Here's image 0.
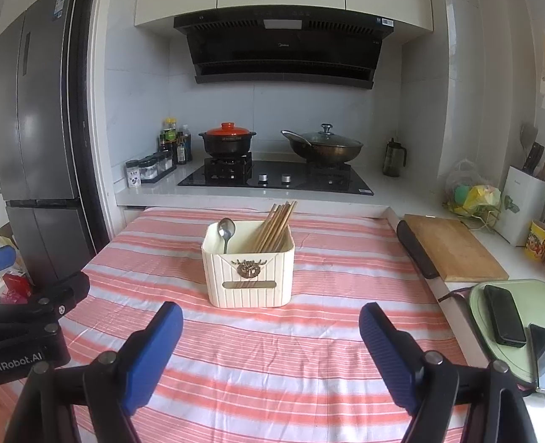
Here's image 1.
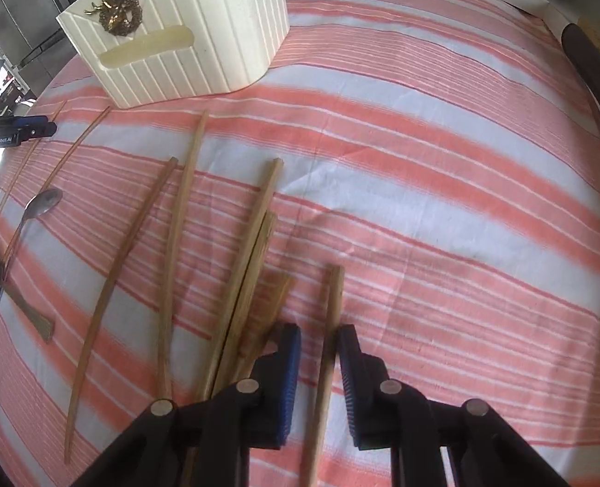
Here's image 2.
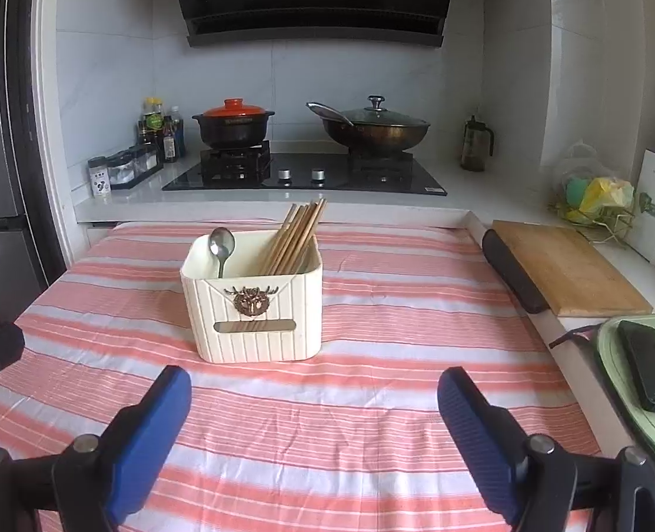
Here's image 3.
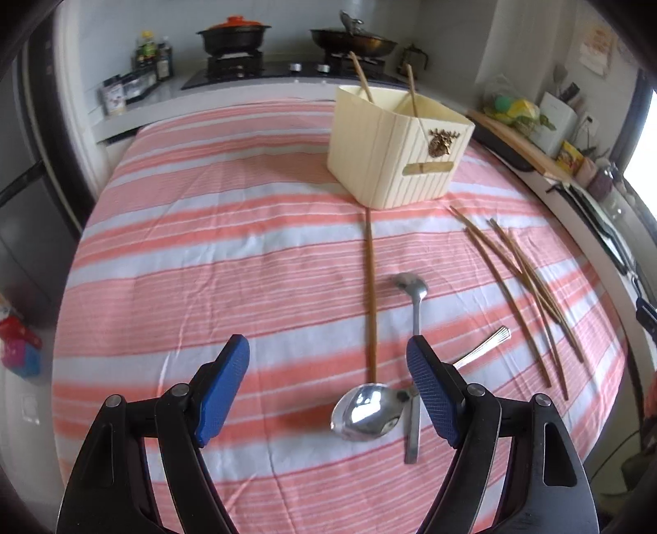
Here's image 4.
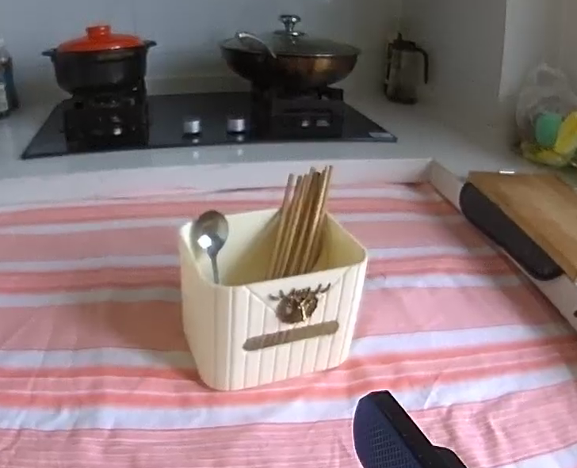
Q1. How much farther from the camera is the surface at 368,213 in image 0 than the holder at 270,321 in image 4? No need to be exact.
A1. 0.42 metres

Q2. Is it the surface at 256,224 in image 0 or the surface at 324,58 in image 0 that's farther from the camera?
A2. the surface at 324,58 in image 0

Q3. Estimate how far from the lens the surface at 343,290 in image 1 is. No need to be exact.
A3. 0.13 metres

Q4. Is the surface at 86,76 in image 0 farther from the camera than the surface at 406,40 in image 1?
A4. yep

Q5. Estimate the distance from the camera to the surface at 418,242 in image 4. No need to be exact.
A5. 0.75 metres

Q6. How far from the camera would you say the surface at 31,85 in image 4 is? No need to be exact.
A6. 1.18 metres

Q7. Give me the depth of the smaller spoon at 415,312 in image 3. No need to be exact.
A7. 0.22 metres

